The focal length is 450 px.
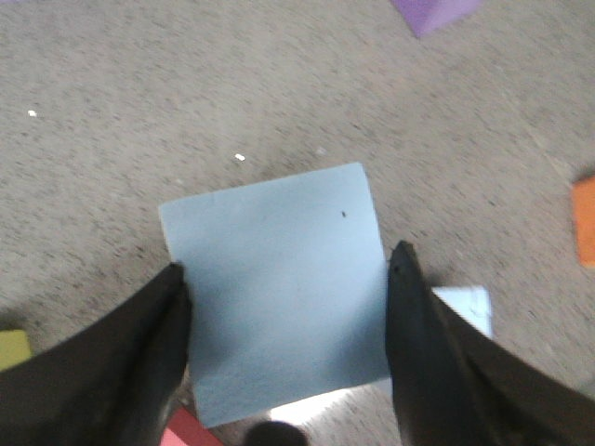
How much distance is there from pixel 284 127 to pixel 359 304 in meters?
0.246

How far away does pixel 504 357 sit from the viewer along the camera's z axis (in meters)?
0.079

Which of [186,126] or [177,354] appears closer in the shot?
[177,354]

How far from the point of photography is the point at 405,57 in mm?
374

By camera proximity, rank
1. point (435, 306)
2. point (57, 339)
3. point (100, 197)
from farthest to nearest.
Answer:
point (100, 197) > point (57, 339) > point (435, 306)

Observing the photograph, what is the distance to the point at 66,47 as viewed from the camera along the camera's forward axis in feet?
1.147

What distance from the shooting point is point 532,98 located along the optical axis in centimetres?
37.5

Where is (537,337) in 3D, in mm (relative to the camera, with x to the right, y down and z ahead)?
(171, 97, 328)

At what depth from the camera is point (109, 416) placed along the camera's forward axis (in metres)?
0.073

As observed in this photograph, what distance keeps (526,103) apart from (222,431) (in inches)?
13.20

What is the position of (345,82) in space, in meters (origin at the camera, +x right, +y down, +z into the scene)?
(0.037, -0.096, 0.363)

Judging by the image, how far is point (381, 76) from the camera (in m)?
0.367

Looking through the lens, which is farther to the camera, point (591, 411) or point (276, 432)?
point (276, 432)

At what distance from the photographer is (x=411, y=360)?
0.101 metres

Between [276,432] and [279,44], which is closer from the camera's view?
[276,432]

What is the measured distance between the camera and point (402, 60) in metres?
0.372

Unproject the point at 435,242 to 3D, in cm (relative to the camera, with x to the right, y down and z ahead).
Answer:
(10.2, 3.0, 33.8)

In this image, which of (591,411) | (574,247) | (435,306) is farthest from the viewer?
(574,247)

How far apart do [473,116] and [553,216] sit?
97 millimetres

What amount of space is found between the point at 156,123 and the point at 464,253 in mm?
248

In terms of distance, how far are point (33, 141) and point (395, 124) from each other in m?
0.269

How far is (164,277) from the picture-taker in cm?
10.8
